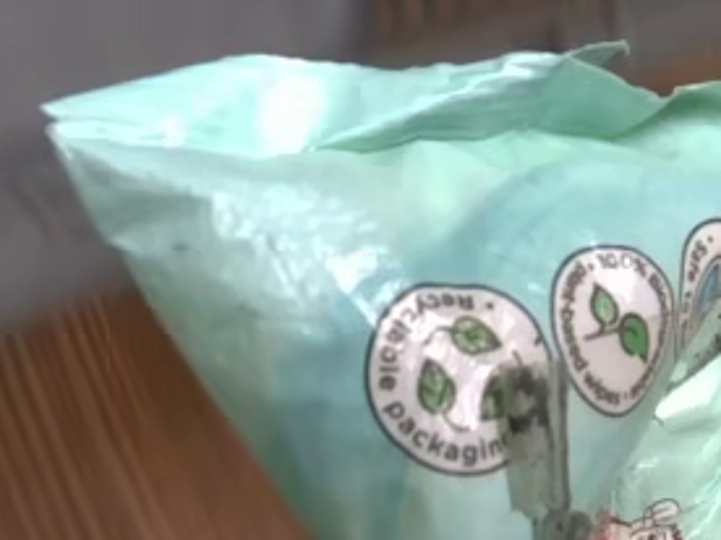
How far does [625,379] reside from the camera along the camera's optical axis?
0.076m

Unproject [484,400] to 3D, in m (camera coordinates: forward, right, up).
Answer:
(0.070, 0.011, -0.011)

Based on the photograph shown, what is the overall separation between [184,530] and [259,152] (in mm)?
372

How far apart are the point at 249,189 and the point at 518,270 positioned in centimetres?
2.5

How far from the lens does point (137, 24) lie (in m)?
0.387

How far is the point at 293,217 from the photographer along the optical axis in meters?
0.076

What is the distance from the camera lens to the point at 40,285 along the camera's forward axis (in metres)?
0.395

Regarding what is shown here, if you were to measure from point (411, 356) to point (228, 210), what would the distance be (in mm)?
20

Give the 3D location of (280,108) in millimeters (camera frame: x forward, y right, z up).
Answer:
(86, -7, 16)

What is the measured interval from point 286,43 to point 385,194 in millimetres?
356

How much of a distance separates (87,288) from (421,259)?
1.166ft

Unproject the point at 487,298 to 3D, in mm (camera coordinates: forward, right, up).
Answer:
(72, 11, -2)

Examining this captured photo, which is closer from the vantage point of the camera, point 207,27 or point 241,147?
point 241,147

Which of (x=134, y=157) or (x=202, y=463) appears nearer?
(x=134, y=157)

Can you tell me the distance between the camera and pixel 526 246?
0.075m

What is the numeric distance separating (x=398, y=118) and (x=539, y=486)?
0.040 metres

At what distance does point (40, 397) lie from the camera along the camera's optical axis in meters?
0.393

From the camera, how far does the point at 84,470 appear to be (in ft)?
1.314

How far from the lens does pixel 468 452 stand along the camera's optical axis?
2.74 inches

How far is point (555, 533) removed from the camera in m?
0.073

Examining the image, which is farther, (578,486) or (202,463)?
(202,463)
